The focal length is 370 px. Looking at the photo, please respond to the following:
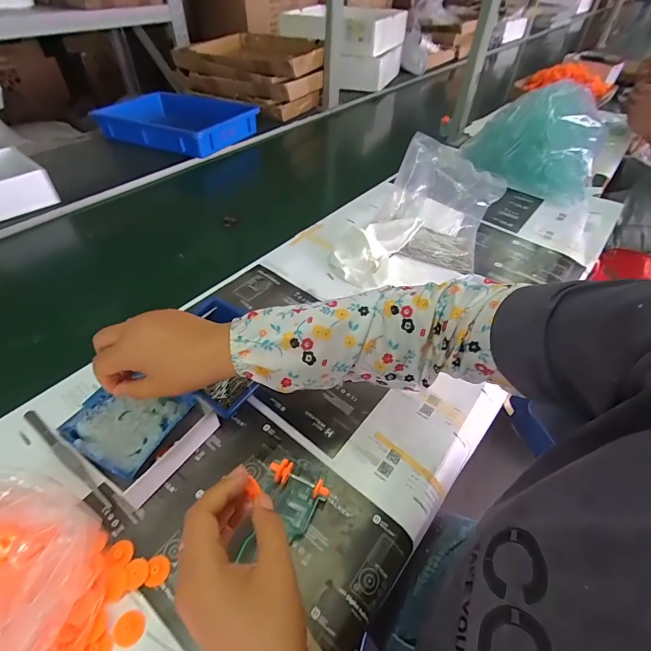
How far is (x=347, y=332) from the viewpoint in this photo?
335 mm

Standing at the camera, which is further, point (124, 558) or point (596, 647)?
point (124, 558)

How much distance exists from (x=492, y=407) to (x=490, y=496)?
82.5 cm

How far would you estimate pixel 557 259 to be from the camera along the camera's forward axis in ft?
2.125

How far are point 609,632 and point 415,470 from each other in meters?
0.235

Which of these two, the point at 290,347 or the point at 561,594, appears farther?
the point at 290,347

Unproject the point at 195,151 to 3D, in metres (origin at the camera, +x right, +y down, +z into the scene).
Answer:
(-0.310, -0.415, 0.883)

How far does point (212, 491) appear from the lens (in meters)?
0.257

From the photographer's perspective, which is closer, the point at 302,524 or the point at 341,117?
the point at 302,524

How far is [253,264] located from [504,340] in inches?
16.87

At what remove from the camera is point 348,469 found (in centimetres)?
38.4

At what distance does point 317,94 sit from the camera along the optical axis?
1196 millimetres

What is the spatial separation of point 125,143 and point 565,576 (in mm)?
1215

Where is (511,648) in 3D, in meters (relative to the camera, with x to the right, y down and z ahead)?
(0.094, 0.163, 0.187)

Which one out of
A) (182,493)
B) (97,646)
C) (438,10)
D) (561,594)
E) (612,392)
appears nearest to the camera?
(561,594)

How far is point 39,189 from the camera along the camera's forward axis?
2.277 ft

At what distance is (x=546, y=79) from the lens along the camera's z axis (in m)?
1.251

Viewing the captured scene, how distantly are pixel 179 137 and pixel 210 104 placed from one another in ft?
1.007

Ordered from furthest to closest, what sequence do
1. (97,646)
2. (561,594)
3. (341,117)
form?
1. (341,117)
2. (97,646)
3. (561,594)

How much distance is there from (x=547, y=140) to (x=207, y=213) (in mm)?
814

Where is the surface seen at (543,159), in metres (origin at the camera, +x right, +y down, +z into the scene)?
(0.447, -0.340, 0.760)

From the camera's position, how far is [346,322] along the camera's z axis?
0.335 metres

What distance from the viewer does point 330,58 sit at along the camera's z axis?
4.034ft
